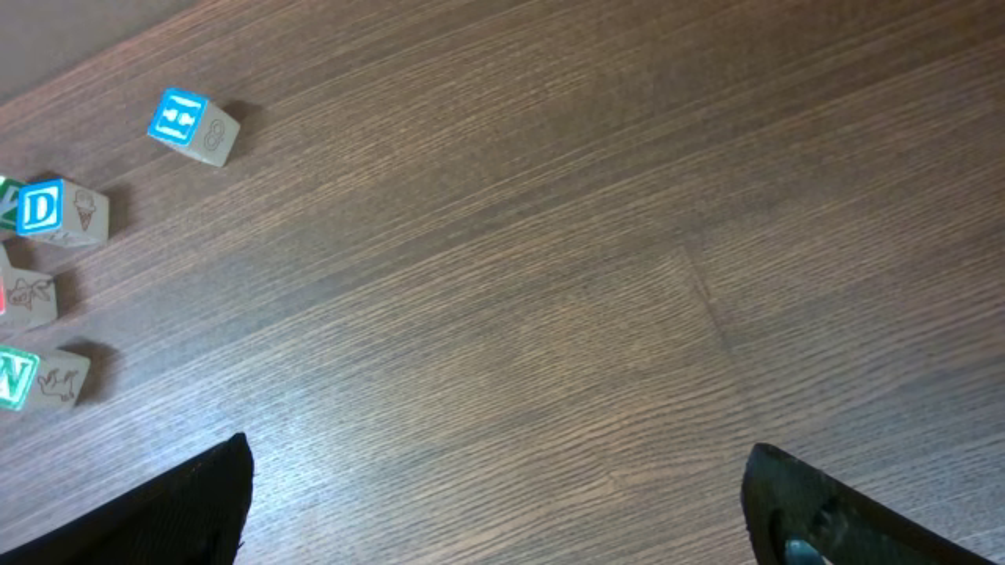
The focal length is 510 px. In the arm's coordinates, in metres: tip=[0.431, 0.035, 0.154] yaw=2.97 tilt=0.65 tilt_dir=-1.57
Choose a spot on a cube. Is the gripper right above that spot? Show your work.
Cube: pixel (193, 126)
Going straight down, the gripper lands at: (542, 420)
Error right in the picture ≈ -0.193 m
Error up in the picture ≈ 0.159 m
Picture right, in the arm's axes = (cos(yaw), sin(yaw)) = (cos(2.97), sin(2.97)) = (-0.985, 0.171)
Picture up, in the arm's axes = (-sin(yaw), cos(yaw)) = (-0.171, -0.985)
Move = error right * picture right + error up * picture up = -0.193 * (-0.985, 0.171) + 0.159 * (-0.171, -0.985) = (0.163, -0.190) m
Target = tip + move = (0.431, 0.035) + (0.163, -0.190) = (0.594, -0.155) m
Length of the move = sqrt(0.163^2 + (-0.190)^2) = 0.250 m
Lined up (within 0.02 m)? 0.250 >= 0.02, so no
